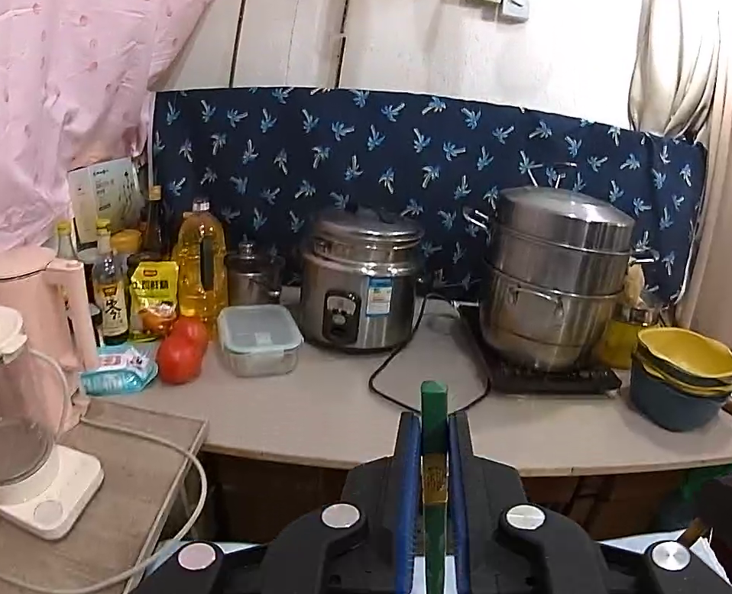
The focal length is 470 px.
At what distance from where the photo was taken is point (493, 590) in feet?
0.204

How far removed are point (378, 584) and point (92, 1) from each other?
1033mm

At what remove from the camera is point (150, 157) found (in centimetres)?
111.0

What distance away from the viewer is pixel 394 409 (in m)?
0.786

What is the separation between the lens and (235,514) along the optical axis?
85.2cm

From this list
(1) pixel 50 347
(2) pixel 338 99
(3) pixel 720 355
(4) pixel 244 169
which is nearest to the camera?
(1) pixel 50 347

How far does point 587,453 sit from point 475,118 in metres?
0.774

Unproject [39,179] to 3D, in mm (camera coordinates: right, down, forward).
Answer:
(-624, -216, 709)

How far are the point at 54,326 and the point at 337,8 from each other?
3.259 ft

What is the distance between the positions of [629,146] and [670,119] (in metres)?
0.165

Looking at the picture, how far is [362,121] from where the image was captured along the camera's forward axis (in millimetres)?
1051

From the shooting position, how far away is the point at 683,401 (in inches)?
27.82

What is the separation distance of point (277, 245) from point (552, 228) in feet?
2.331

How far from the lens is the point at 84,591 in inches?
13.59

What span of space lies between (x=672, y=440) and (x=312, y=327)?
2.417ft

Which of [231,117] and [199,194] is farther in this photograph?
[199,194]

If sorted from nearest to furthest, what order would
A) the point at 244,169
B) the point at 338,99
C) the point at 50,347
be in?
the point at 50,347 < the point at 338,99 < the point at 244,169

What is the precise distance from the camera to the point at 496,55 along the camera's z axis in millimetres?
1079

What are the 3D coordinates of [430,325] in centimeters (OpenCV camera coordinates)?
(15.5, 6.9, 112.4)

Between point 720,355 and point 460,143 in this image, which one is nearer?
point 720,355

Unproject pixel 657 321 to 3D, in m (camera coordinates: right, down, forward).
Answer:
(0.685, 0.057, 0.958)

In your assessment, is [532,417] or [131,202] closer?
[532,417]

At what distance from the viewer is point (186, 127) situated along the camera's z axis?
3.550 feet
